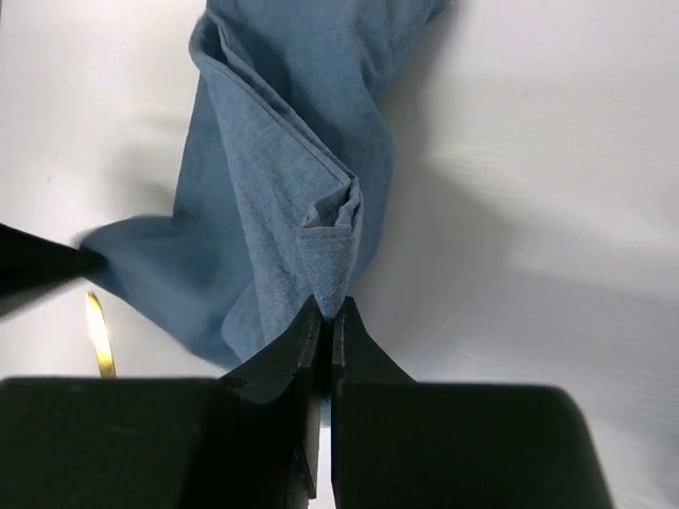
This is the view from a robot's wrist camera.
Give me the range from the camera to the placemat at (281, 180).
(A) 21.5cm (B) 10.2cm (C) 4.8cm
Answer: (A) 21.5cm
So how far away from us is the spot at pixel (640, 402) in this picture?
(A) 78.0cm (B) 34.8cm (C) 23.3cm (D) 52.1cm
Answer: (C) 23.3cm
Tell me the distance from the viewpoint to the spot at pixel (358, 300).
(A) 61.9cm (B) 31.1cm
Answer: (B) 31.1cm
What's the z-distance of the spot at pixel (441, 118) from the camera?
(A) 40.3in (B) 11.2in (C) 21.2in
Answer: (B) 11.2in
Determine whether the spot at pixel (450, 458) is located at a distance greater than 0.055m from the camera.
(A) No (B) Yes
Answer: (A) No
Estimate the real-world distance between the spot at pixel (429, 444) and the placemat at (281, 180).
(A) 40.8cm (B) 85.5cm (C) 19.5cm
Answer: (C) 19.5cm
